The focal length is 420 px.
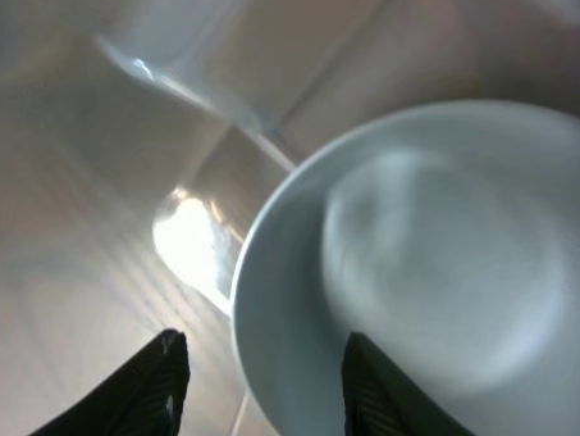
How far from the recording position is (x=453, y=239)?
6.29 inches

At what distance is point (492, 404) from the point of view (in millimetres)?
161

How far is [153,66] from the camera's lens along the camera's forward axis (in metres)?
0.176

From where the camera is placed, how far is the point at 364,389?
0.257 ft

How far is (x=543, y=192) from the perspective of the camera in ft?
0.477

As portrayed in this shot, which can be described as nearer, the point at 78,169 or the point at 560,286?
the point at 560,286

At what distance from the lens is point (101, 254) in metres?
0.197

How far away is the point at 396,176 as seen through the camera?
0.155 metres

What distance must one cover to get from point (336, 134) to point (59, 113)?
0.421 feet

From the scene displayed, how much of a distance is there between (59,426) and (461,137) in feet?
0.452

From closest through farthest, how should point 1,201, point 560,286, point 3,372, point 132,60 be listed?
point 560,286
point 132,60
point 1,201
point 3,372

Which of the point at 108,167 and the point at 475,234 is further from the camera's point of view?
the point at 108,167

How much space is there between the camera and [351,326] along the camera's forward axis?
17.2 cm

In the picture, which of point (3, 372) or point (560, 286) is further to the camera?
point (3, 372)

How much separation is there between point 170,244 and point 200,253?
0.048 ft

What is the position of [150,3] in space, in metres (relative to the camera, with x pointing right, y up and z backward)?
(-0.059, 0.091, -0.170)

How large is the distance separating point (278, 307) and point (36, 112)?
14.6 cm

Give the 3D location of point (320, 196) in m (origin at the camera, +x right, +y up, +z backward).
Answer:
(0.011, 0.008, -0.157)

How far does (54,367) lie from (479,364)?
0.678ft

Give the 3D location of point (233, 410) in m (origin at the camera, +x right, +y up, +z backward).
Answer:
(-0.028, -0.094, -0.202)

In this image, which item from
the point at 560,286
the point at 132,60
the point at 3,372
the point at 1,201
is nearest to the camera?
the point at 560,286

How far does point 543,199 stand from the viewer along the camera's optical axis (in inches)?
5.77

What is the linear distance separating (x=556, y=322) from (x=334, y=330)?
0.260ft
